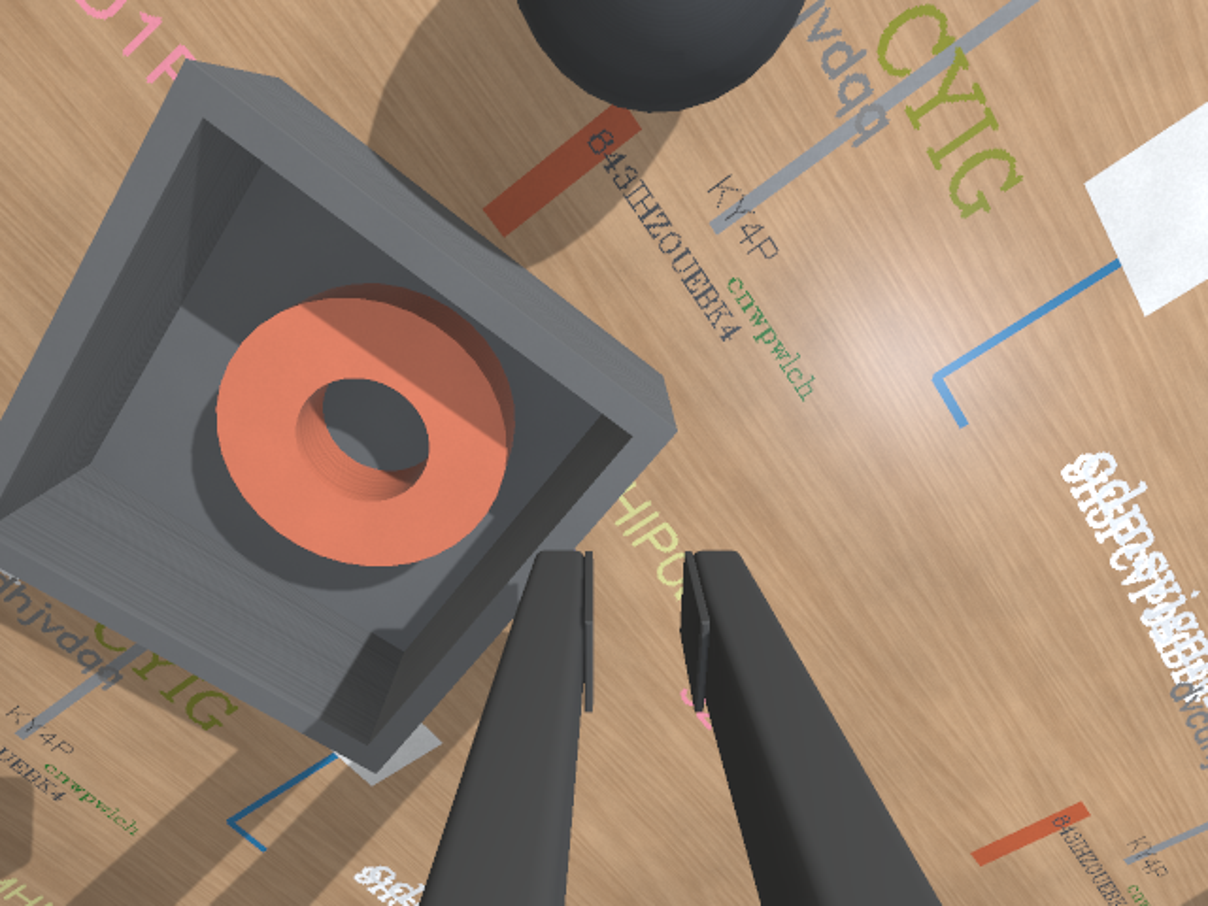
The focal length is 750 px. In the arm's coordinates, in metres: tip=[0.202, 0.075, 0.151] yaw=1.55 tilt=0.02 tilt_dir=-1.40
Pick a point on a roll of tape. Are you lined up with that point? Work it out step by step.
Roll of tape: at (310, 463)
Spot straight below the gripper: (628, 474)
Gap right in the picture ≈ -0.079 m
Gap up in the picture ≈ 0.012 m
Picture right, in the arm's axes = (cos(yaw), sin(yaw)) = (cos(1.55), sin(1.55)) = (0.021, 1.000)
Picture up, in the arm's axes = (-sin(yaw), cos(yaw)) = (-1.000, 0.021)
Move = gap right * picture right + gap up * picture up = -0.079 * (0.021, 1.000) + 0.012 * (-1.000, 0.021) = (-0.014, -0.079) m
Target = tip + move = (0.202, 0.075) + (-0.014, -0.079) = (0.188, -0.004) m
Distance to move = sqrt((-0.014)^2 + (-0.079)^2) = 0.080 m
Lined up (within 0.02 m)? 0.080 >= 0.02, so no
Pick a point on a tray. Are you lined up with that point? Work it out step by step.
Tray: at (157, 478)
Spot straight below the gripper: (628, 474)
Gap right in the picture ≈ -0.128 m
Gap up in the picture ≈ 0.000 m
Picture right, in the arm's axes = (cos(yaw), sin(yaw)) = (cos(1.55), sin(1.55)) = (0.021, 1.000)
Picture up, in the arm's axes = (-sin(yaw), cos(yaw)) = (-1.000, 0.021)
Move = gap right * picture right + gap up * picture up = -0.128 * (0.021, 1.000) + 0.000 * (-1.000, 0.021) = (-0.003, -0.128) m
Target = tip + move = (0.202, 0.075) + (-0.003, -0.128) = (0.199, -0.053) m
Distance to move = sqrt((-0.003)^2 + (-0.128)^2) = 0.128 m
Lined up (within 0.02 m)? 0.128 >= 0.02, so no
